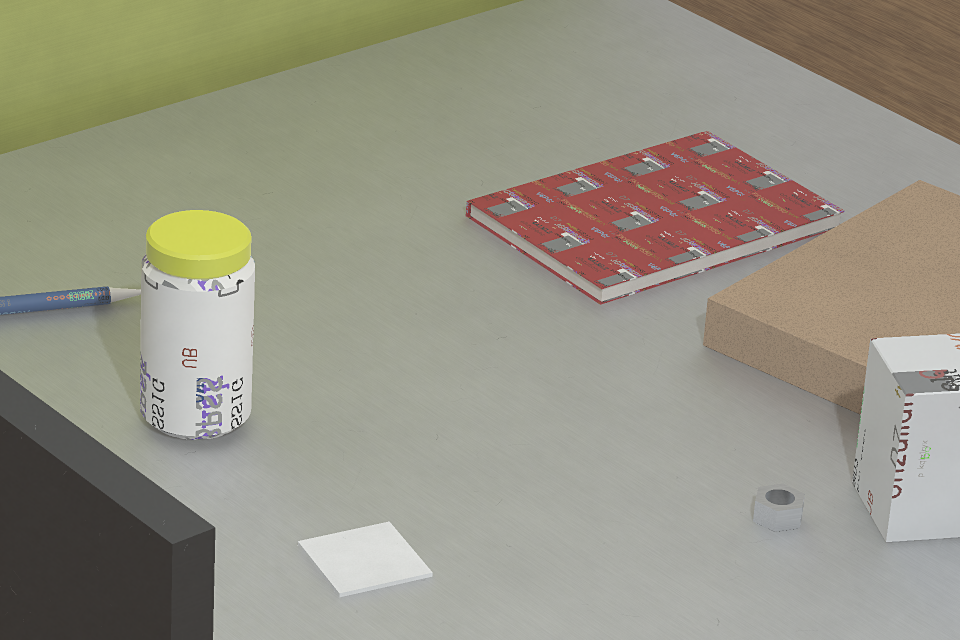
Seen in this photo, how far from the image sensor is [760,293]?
2.04 metres

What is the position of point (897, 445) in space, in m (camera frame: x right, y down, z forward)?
(0.223, 0.067, 1.838)

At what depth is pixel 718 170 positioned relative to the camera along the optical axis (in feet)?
7.32

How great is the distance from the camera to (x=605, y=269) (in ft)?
6.89

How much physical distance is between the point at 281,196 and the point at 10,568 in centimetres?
82.3

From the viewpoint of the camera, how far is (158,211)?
85.06 inches

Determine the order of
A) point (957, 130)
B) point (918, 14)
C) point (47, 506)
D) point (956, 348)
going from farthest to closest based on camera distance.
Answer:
point (918, 14), point (957, 130), point (956, 348), point (47, 506)

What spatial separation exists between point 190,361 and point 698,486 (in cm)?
28.9

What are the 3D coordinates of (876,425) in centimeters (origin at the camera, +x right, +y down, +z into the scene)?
(21.6, 5.7, 187.1)

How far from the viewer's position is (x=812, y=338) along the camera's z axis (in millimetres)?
1994

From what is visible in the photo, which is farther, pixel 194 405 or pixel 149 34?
pixel 149 34

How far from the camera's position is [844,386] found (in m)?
1.99

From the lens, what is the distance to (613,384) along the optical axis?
2.00 m

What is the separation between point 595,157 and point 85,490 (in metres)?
0.98

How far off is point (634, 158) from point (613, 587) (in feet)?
1.62

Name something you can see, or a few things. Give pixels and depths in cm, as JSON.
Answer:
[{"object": "tile", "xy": [364, 559], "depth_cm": 181.8}, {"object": "jar", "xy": [197, 324], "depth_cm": 187.8}]

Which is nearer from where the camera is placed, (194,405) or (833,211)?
(194,405)

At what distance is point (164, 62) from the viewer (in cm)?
231.6
